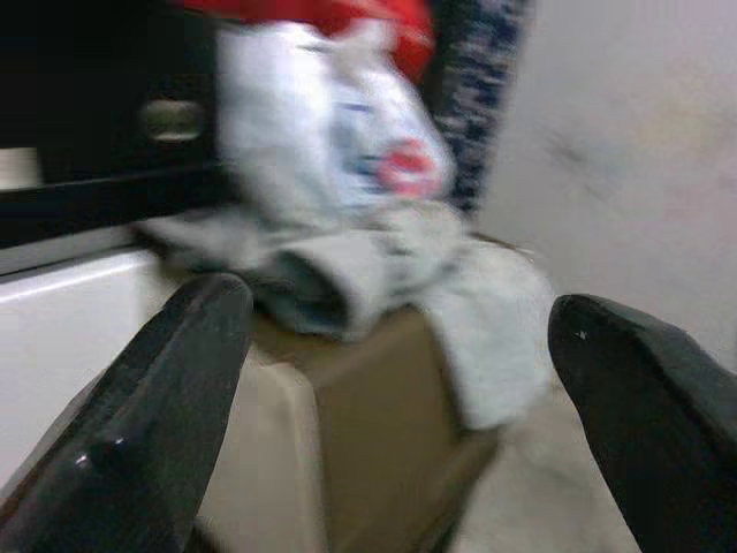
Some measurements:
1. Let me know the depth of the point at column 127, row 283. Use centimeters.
31.3 cm
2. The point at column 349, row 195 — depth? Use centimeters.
42.2 cm
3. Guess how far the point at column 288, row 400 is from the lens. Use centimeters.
29.5 cm
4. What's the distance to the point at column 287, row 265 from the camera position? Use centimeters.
30.0 cm
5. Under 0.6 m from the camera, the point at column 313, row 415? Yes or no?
yes
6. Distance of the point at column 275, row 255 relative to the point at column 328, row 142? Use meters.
0.150 m
